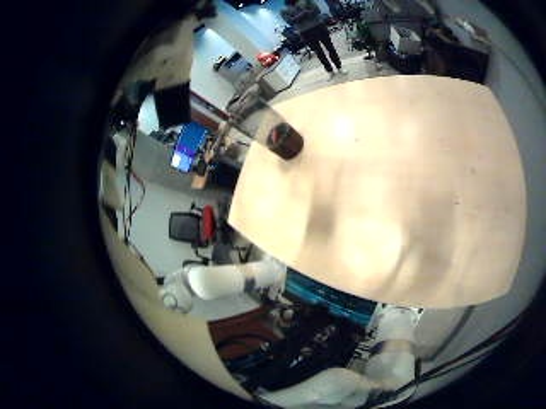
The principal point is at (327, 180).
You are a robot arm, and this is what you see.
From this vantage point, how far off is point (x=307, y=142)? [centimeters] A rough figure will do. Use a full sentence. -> The z-distance from the camera to point (x=307, y=142) is 46 cm.
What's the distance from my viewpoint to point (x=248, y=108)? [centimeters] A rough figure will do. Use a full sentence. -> The estimated depth of point (x=248, y=108) from the camera is 27 cm.
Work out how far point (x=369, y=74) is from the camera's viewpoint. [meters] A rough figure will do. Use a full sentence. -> Looking through the camera, point (x=369, y=74) is about 1.44 m away.
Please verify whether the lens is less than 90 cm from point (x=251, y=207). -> Yep.
